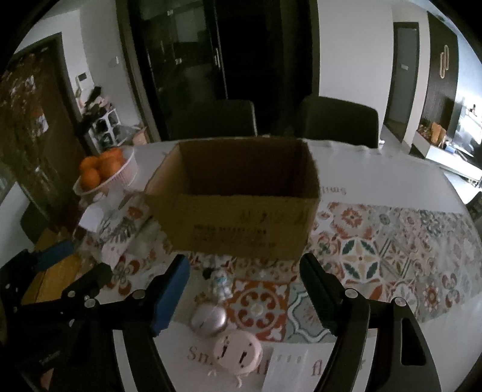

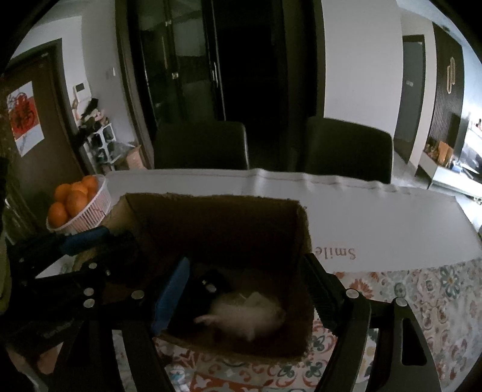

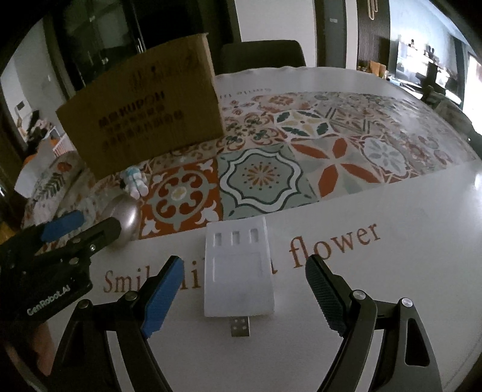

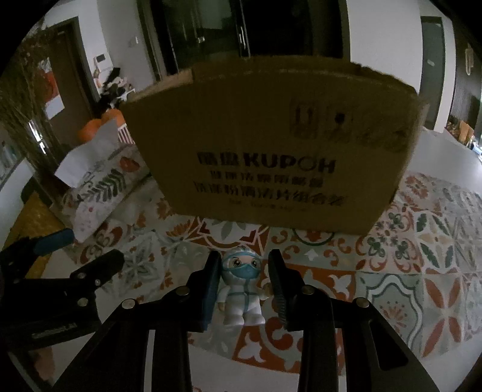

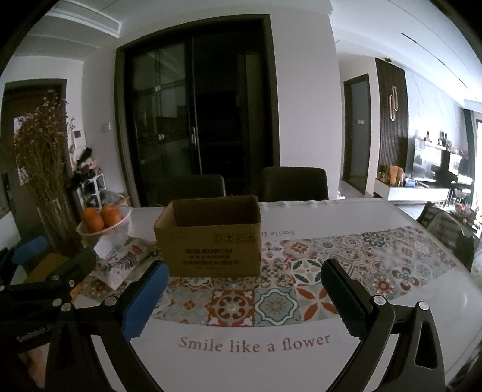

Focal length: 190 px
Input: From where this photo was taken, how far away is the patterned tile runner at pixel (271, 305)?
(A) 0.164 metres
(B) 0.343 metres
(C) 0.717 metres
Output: (B) 0.343 metres
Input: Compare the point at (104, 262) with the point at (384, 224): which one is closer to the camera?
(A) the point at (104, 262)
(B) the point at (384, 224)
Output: (A) the point at (104, 262)
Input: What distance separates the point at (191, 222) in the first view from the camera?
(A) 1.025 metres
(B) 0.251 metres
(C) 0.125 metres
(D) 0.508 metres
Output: (B) 0.251 metres
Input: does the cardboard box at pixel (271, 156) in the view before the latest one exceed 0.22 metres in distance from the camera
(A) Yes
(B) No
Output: (B) No
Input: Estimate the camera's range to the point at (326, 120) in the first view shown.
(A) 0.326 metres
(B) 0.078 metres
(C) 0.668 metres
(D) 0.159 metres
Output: (C) 0.668 metres
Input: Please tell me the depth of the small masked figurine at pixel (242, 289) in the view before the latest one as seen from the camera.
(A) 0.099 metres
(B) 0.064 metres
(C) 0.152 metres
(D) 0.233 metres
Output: (A) 0.099 metres
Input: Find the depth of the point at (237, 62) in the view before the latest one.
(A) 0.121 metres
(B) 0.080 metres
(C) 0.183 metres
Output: (C) 0.183 metres
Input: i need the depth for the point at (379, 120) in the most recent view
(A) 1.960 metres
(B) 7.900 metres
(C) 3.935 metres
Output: (A) 1.960 metres
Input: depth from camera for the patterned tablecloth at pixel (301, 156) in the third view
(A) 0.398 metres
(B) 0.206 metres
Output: (B) 0.206 metres
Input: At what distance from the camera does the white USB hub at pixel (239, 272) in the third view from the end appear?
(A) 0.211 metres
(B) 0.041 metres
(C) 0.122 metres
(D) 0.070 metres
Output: (C) 0.122 metres
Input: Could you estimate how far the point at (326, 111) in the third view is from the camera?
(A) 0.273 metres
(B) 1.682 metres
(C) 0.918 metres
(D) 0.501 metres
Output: (A) 0.273 metres
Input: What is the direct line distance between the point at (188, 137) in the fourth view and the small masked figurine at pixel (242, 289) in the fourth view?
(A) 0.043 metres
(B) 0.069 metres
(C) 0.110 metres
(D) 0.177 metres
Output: (C) 0.110 metres
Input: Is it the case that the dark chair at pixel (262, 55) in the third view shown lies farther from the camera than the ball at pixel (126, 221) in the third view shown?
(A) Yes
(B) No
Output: (A) Yes
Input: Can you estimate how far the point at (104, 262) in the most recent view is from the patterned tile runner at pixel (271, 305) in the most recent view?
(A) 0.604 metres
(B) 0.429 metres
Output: (B) 0.429 metres
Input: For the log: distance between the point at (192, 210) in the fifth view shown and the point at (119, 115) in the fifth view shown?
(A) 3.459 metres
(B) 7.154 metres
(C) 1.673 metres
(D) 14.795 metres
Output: (C) 1.673 metres
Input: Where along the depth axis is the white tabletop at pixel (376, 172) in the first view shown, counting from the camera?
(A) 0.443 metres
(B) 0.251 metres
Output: (A) 0.443 metres
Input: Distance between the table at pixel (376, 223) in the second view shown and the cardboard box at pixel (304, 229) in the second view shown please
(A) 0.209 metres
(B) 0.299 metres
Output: (B) 0.299 metres
